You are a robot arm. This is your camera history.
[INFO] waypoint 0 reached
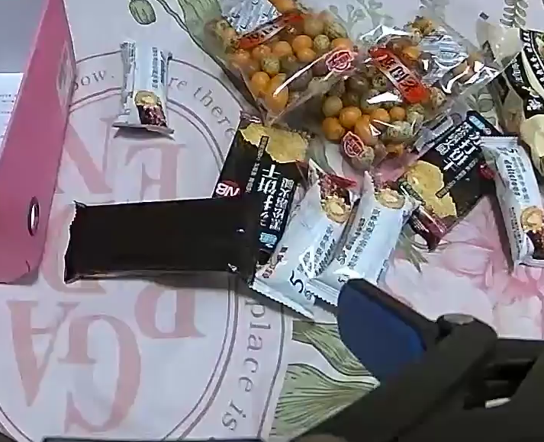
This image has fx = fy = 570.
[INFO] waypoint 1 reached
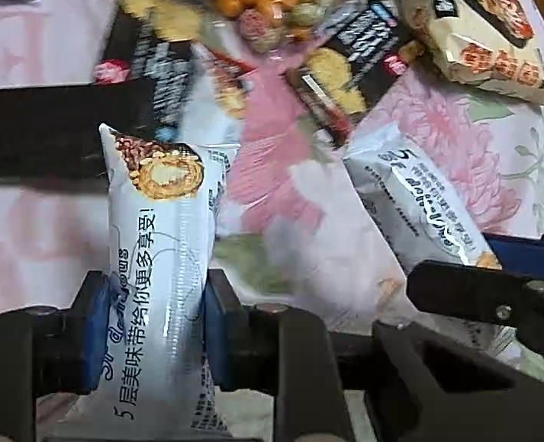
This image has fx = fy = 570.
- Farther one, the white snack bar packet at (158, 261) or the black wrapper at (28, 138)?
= black wrapper
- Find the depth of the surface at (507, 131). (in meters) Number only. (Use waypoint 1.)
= 0.450
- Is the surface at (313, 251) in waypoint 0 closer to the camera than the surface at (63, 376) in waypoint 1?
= No.
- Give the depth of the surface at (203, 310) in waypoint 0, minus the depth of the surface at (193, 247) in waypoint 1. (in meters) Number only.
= 0.212
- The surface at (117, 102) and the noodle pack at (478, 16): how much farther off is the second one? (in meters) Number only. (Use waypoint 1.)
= 0.114
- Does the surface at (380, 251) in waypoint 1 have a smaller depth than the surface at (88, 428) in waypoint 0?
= No.
